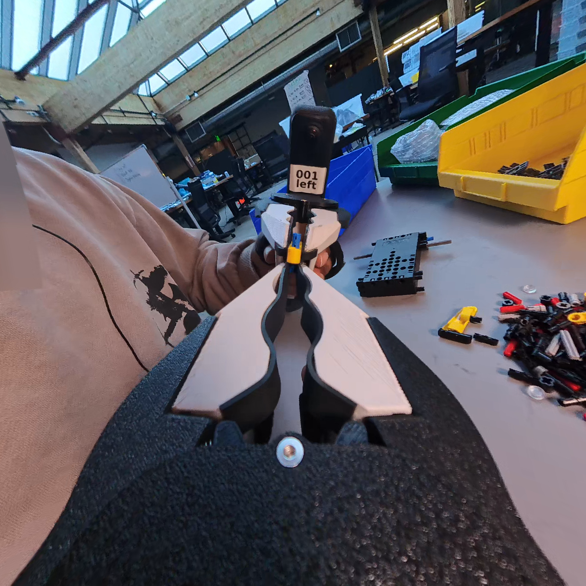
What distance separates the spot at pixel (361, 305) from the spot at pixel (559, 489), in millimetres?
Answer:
About 204 millimetres.
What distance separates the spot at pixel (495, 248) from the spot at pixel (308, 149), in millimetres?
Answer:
About 238 millimetres.
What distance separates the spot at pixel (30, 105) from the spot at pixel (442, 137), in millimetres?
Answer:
About 6732 millimetres.
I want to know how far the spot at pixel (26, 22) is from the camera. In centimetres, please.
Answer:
The depth is 376.3 centimetres.
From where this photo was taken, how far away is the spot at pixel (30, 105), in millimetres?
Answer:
Roughly 4190 millimetres.
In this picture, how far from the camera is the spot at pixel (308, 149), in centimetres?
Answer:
25.0 centimetres.
